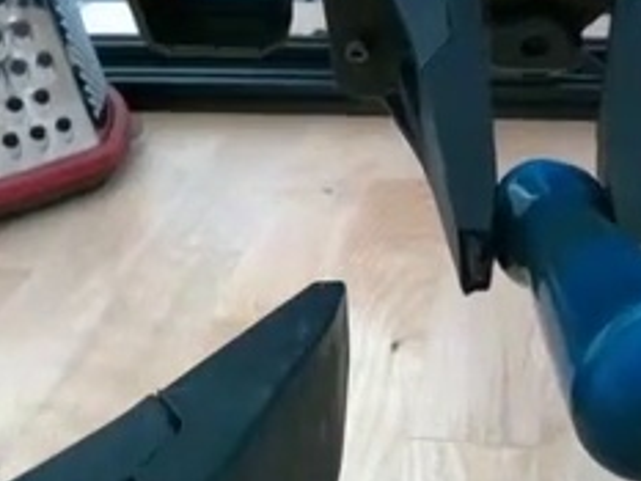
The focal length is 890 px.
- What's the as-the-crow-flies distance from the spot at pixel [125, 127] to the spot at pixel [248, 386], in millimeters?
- About 430 millimeters
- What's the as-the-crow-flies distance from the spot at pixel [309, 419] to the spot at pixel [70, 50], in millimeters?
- About 400 millimeters
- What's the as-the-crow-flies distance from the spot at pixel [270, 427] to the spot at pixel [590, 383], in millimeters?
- About 30 millimeters
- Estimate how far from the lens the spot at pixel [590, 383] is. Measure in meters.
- About 0.082 meters
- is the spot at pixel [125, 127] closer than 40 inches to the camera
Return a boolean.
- True
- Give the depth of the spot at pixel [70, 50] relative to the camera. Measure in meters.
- About 0.453 meters
